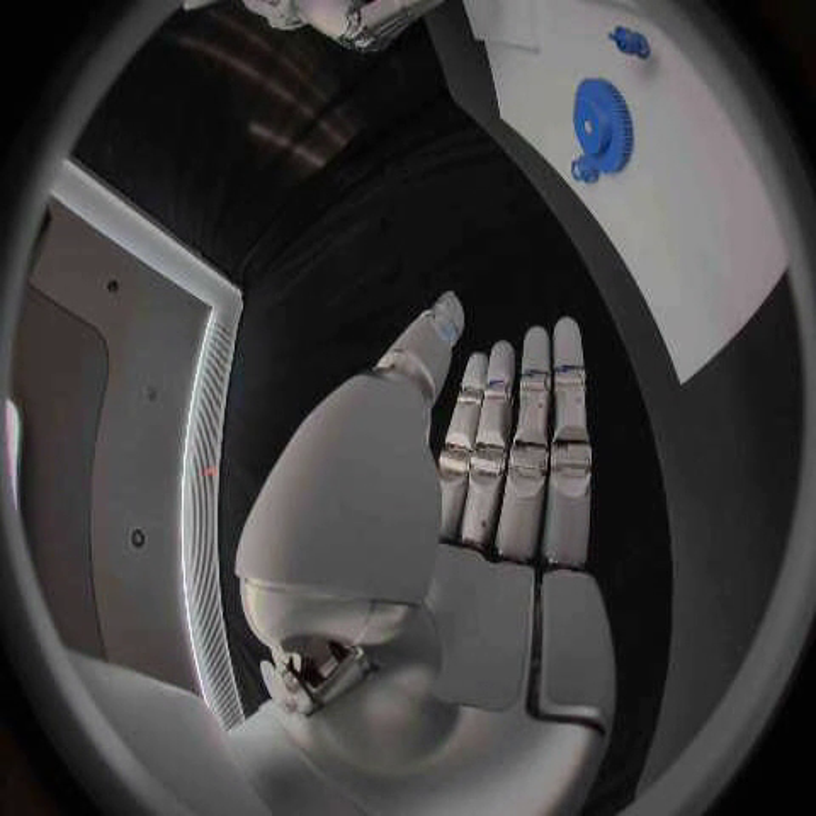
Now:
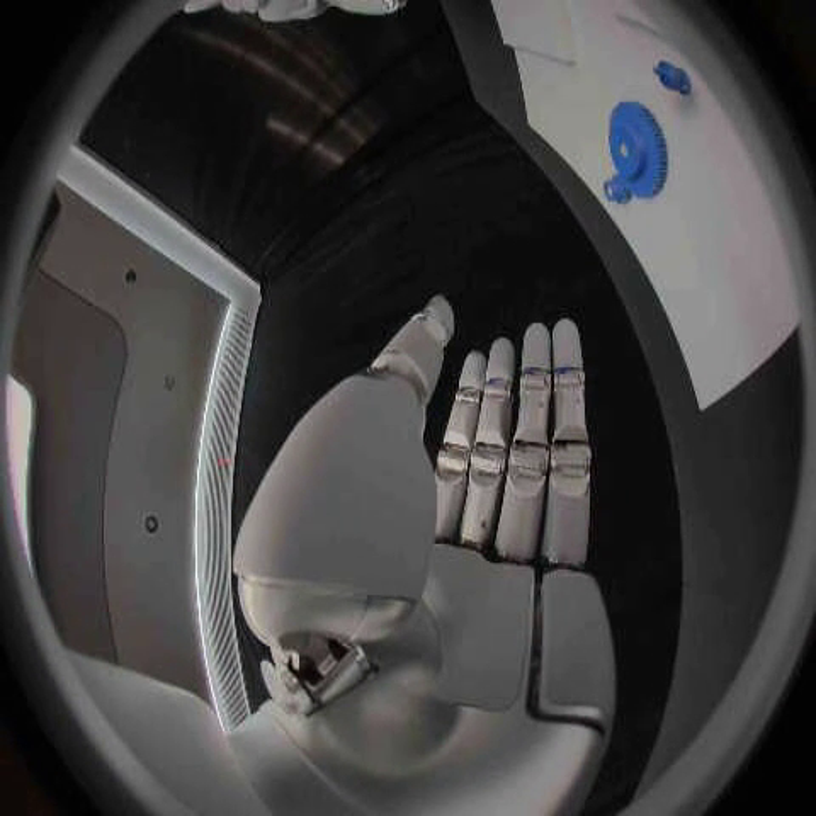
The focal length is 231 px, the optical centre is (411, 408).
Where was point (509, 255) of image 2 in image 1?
[488, 252]
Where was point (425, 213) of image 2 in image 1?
[405, 213]
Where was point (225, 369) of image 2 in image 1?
[208, 377]
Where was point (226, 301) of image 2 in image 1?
[208, 308]
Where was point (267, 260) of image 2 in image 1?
[249, 266]
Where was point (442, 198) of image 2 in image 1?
[422, 198]
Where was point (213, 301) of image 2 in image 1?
[194, 308]
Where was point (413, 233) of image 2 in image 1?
[394, 234]
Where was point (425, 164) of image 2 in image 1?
[406, 165]
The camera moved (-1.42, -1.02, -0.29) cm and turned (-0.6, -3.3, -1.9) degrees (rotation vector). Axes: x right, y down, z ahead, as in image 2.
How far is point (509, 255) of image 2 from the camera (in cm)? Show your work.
Same point in image 1: (488, 252)
Lens distortion: too large to triangulate
Depth by eye: about 64.2 cm
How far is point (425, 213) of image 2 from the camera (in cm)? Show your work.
Same point in image 1: (405, 213)
Lens distortion: too large to triangulate
Depth by eye: about 87.4 cm
